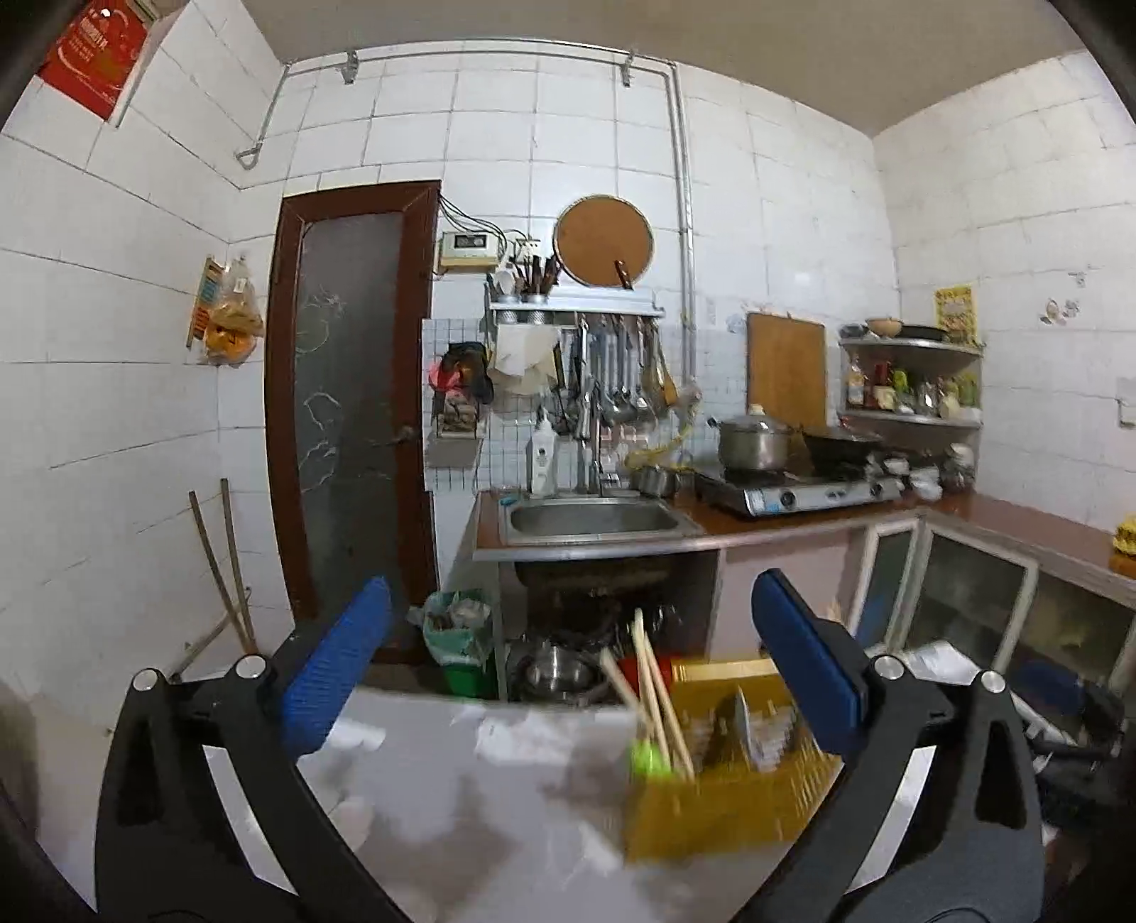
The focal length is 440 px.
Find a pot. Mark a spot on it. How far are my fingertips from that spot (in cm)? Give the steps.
Where the fingertips would meet: pixel (567, 567), depth: about 13.1 cm
Pot: pixel (755, 440), depth: about 124.6 cm
Ahead = object depth - fingertip depth = 124.6 - 13.1 = 111.5 cm
Right of the fingertips: about 56.5 cm
Down from the fingertips: about -7.2 cm
Distance = sqrt(ahead^2 + right^2 + down^2) = sqrt(111.5^2 + 56.5^2 + (-7.2)^2) = 125.2 cm
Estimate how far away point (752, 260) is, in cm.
157.1
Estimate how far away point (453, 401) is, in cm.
133.3
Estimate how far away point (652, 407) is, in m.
1.50
